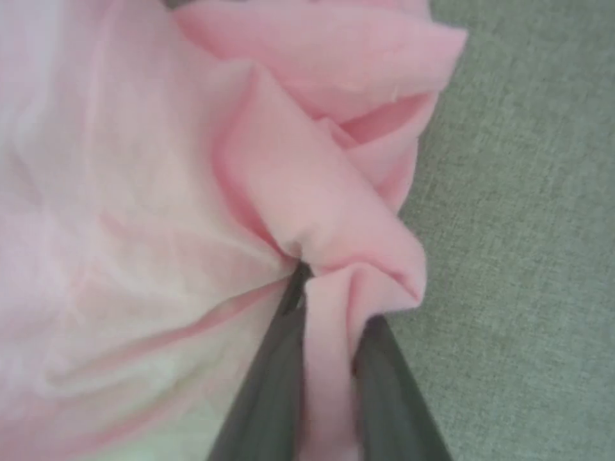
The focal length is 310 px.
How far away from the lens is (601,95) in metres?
0.090

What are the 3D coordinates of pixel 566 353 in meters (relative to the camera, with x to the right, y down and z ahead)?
(0.083, 0.039, 0.088)

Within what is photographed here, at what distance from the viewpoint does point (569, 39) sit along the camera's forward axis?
92 mm

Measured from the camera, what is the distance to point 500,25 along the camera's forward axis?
0.308 feet

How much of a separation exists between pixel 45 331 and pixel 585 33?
7.74 inches

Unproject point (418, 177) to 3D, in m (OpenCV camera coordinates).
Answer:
(0.034, -0.016, 0.094)

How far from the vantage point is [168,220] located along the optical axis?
9.5cm

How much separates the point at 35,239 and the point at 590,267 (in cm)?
17.6

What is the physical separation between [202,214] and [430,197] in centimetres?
6.8

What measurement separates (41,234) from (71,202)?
0.018 m

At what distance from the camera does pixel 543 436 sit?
0.089 metres

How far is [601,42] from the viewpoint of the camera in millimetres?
91

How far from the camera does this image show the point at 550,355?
0.089 meters

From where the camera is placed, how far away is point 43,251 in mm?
103
